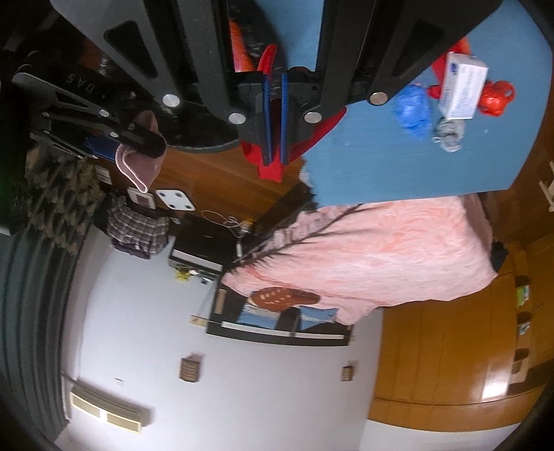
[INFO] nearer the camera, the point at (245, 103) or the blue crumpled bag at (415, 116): point at (245, 103)
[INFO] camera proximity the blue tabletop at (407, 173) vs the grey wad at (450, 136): grey wad
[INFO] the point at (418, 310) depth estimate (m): 2.4
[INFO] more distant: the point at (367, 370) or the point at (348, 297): point at (367, 370)
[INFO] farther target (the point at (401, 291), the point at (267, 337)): point at (267, 337)
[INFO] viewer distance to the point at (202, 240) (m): 1.8
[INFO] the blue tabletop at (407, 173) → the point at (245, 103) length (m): 0.4
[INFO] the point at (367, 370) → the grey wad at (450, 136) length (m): 3.6
